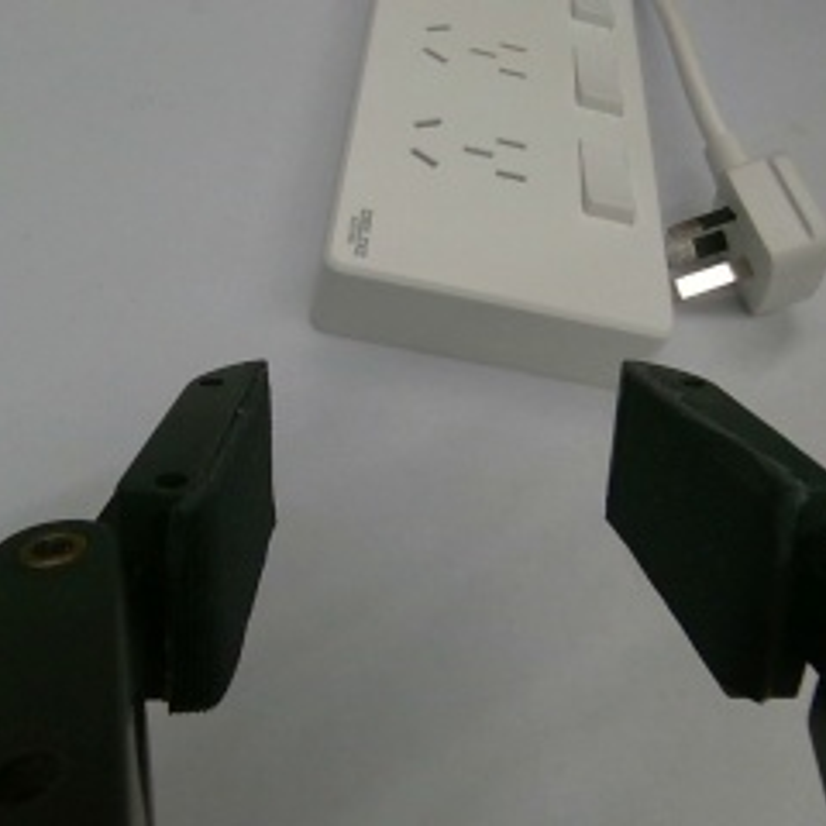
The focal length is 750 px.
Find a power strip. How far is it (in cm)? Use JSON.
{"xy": [497, 249], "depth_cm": 18.0}
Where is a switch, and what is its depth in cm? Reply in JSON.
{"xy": [607, 194], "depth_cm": 19.2}
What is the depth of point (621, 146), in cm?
20.6
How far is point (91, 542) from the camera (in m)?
0.072
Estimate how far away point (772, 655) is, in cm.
7.7
